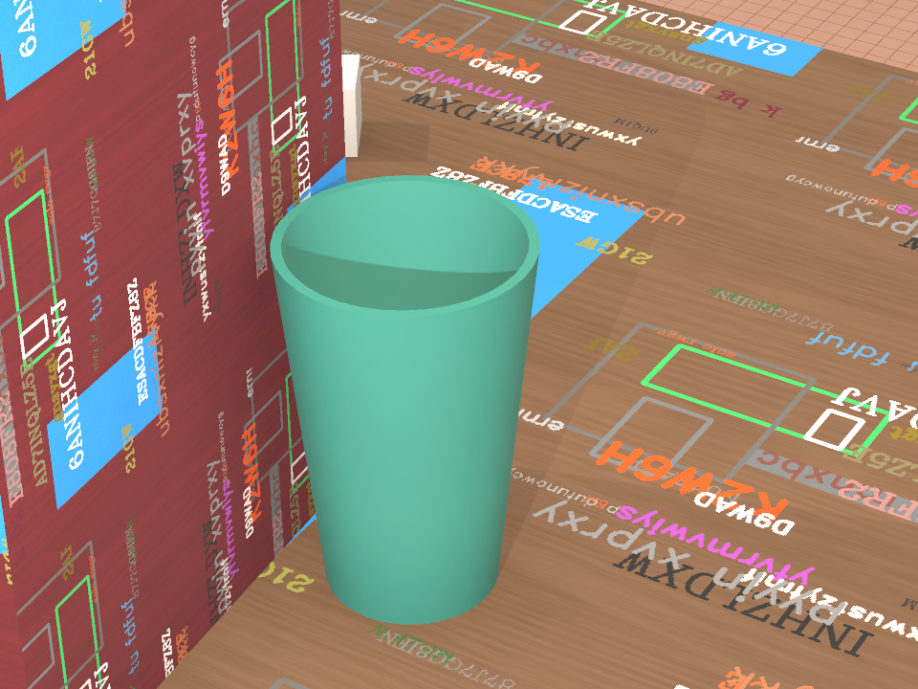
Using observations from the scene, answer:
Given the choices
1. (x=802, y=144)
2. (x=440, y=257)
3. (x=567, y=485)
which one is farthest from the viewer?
(x=802, y=144)

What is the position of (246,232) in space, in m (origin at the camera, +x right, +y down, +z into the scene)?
(-0.057, -0.030, 0.654)

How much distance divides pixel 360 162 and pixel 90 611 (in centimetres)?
32.5

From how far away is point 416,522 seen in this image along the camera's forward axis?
26.41 inches

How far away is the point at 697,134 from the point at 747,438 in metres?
0.197

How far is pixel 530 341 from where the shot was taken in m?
0.817

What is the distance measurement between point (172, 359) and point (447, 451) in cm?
7.9

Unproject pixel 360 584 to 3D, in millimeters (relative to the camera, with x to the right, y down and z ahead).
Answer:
(-28, 68, 692)

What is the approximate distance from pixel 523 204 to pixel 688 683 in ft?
0.864

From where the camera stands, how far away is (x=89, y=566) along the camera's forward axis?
62.3 centimetres

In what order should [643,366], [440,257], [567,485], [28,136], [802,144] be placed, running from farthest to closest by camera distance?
[802,144] → [643,366] → [567,485] → [440,257] → [28,136]

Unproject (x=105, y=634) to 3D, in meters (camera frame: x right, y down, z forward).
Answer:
(-0.093, 0.076, 0.640)

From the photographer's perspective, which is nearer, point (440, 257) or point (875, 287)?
point (440, 257)

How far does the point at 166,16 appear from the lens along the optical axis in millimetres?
590

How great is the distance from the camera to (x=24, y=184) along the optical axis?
553 mm

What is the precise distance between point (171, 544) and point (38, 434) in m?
0.085

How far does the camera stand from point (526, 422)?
30.63 inches

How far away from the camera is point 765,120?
943 millimetres

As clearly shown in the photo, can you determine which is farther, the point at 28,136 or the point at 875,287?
the point at 875,287

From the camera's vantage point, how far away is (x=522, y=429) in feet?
2.542

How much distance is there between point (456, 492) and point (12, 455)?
0.139 m

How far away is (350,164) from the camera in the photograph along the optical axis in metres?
0.917

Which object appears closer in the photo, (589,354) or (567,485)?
(567,485)
